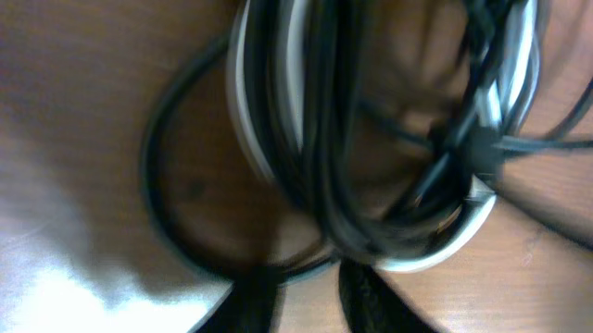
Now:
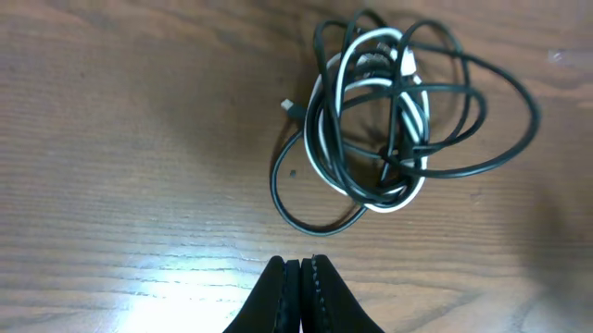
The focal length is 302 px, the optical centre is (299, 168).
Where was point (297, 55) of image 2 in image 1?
out of view
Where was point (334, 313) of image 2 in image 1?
on the gripper
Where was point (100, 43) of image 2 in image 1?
out of view
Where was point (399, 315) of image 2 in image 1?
out of view
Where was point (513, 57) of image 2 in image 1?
out of view
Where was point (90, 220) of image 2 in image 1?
out of view
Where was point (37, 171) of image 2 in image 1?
out of view
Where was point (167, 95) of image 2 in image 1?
out of view
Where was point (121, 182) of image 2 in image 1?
out of view
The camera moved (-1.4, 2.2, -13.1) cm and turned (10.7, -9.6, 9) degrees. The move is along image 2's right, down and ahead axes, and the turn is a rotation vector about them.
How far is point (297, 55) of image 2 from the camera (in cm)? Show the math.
In image 1: out of view, so can't triangulate
Estimated depth ≈ 22.7 cm
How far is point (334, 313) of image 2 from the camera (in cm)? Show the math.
In image 1: it moves with the camera, so can't triangulate
Estimated depth ≈ 6.2 cm
